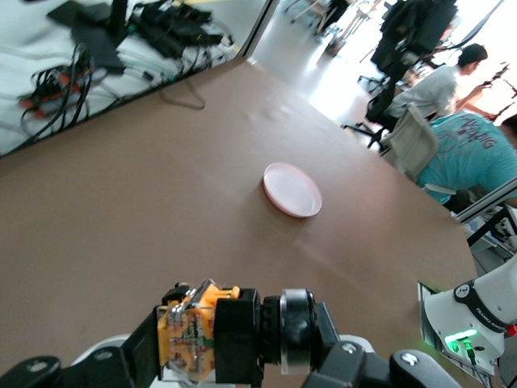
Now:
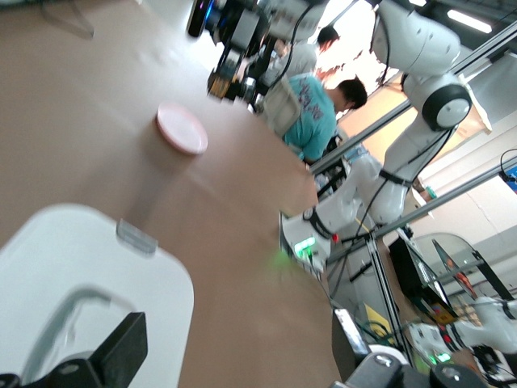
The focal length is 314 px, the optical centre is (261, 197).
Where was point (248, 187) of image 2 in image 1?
[374, 253]
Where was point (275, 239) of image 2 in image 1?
[415, 323]
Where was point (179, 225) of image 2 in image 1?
hidden
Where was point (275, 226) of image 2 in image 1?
[413, 304]
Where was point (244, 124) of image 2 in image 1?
[368, 174]
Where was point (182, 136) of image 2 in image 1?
[291, 199]
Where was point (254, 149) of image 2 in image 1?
[381, 201]
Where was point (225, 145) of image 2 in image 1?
[344, 201]
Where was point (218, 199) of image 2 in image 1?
[334, 273]
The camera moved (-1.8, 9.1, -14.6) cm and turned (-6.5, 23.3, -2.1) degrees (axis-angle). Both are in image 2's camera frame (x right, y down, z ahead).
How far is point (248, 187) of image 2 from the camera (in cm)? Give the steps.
In image 1: (374, 253)
Lens distortion: small
With the camera's turn undone = (374, 253) rotated by (6.5, -23.3, 2.1) degrees = (240, 216)
Parallax in y = 216 - 187 = 29 px
Pixels from centre = 216 - 197 = 19 px
Depth = (focal length * move down - pixels from centre * move ahead) / parallax = (314 * 9.1 - 19 * (-14.6)) / 29 = (2857.4 - (-277.4)) / 29 = 3134.8 / 29 = 108.1 cm
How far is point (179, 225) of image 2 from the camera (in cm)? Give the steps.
In image 1: hidden, so can't triangulate
Depth ≈ 74.6 cm
